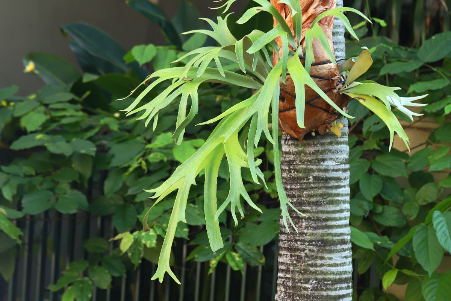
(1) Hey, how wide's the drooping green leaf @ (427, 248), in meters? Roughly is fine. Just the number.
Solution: 0.06
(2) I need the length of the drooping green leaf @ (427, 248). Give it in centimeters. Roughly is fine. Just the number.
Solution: 12
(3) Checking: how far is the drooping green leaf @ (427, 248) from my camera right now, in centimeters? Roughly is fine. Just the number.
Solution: 170
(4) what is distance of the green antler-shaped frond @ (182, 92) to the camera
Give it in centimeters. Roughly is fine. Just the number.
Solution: 149
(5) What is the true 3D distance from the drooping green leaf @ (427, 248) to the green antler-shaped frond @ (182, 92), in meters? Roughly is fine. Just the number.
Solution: 0.71
